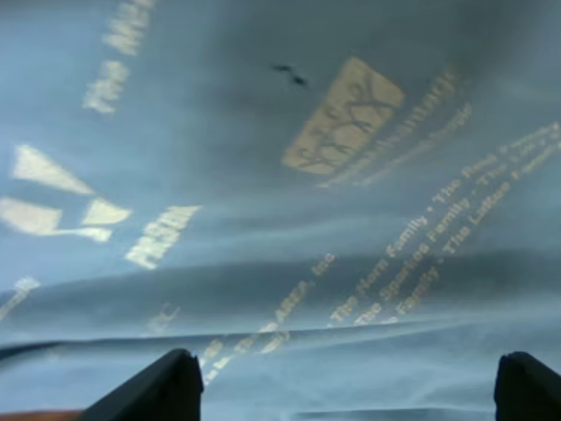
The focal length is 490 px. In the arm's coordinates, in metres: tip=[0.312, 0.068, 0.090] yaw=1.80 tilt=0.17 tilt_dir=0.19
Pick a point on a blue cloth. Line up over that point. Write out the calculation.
Blue cloth: pixel (356, 174)
Spot straight below the gripper: (350, 171)
Gap right in the image ~ 0.002 m
Gap up in the image ~ -0.007 m
Image right, in the arm's axes = (cos(yaw), sin(yaw)) = (cos(1.80), sin(1.80)) = (-0.227, 0.974)
Image up, in the arm's axes = (-sin(yaw), cos(yaw)) = (-0.974, -0.227)
Move = gap right * image right + gap up * image up = 0.002 * (-0.227, 0.974) + (-0.007) * (-0.974, -0.227) = (0.006, 0.004) m
New position = tip + move = (0.312, 0.068) + (0.006, 0.004) = (0.318, 0.072) m
Distance to move = sqrt(0.006**2 + 0.004**2) = 0.007 m
Lined up already (within 0.02 m)? 0.007 < 0.02, so yes
